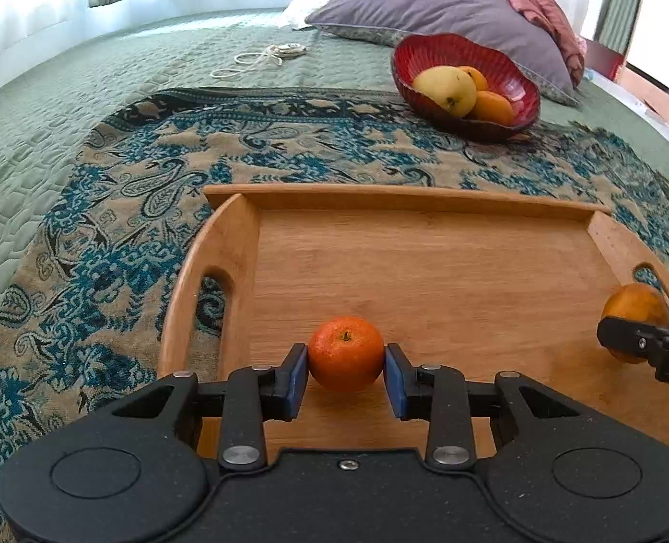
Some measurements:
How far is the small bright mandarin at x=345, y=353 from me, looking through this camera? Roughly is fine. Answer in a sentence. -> From the viewpoint of this photo, the small bright mandarin at x=345, y=353 is 0.14 meters away.
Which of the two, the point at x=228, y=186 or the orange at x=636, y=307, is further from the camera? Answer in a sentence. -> Seen from the camera, of the point at x=228, y=186 and the orange at x=636, y=307 the further one is the point at x=228, y=186.
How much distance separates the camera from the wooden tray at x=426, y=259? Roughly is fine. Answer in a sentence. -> The distance between the lens and the wooden tray at x=426, y=259 is 0.23 meters.
